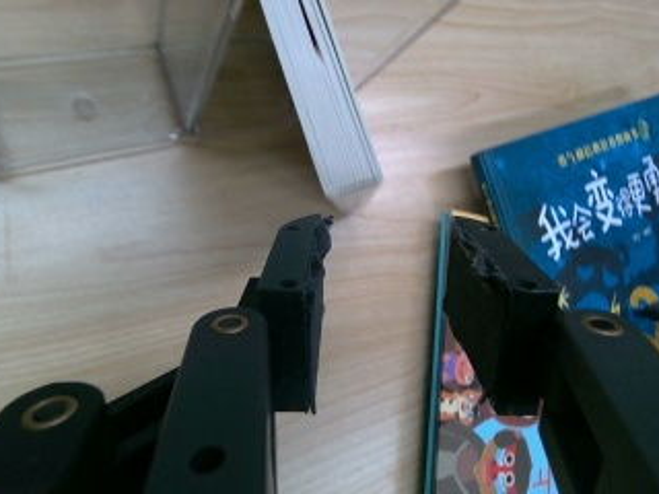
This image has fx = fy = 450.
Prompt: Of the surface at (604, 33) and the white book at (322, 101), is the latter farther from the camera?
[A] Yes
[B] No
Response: B

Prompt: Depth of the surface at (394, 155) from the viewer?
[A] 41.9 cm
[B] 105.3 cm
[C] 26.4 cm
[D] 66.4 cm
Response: C

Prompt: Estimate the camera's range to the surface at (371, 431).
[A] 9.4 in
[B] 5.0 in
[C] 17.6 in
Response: A

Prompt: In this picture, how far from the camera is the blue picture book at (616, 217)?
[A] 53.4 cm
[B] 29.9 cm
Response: B

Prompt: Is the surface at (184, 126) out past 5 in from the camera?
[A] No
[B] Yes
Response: B

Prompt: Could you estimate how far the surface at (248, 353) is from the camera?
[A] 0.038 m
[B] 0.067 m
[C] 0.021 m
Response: B

